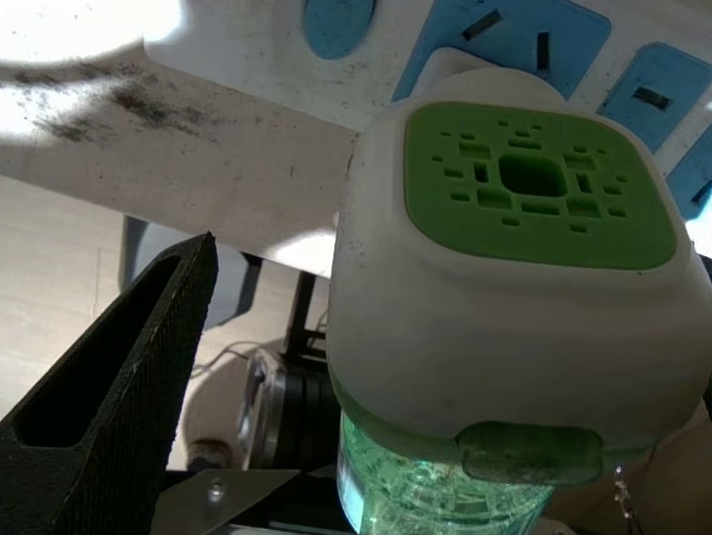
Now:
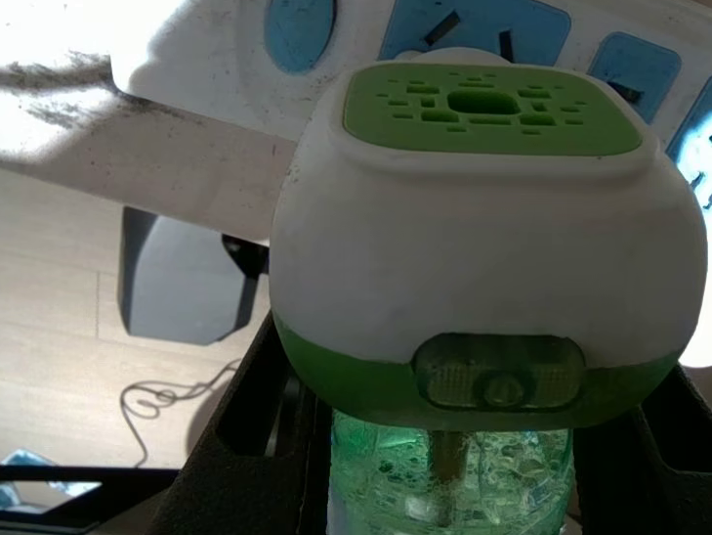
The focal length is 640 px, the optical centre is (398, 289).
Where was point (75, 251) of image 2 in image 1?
[77, 229]
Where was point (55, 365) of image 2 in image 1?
[53, 341]
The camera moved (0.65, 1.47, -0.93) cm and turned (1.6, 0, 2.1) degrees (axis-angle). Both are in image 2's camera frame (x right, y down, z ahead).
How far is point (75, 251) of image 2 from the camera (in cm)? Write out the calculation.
Match in image 1: (77, 229)
Lens distortion: small
Without the rotation = (77, 229) rotated by (-1.6, 0, -2.1) degrees = (76, 259)
Parallax in y = 259 - 251 = 8 px, too small to triangulate
Depth by eye ≈ 119.9 cm
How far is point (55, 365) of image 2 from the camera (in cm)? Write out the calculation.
Match in image 1: (53, 341)
Lens distortion: small
Without the rotation = (53, 341) rotated by (-1.6, 0, -2.1) degrees = (54, 372)
Parallax in y = 372 - 365 = 7 px, too small to triangulate
Depth by eye ≈ 142.3 cm
